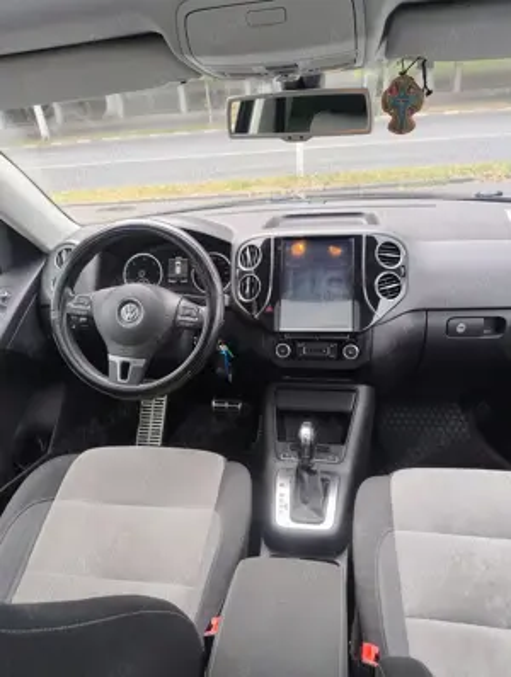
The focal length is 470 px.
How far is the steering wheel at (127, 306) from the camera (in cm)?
100.8
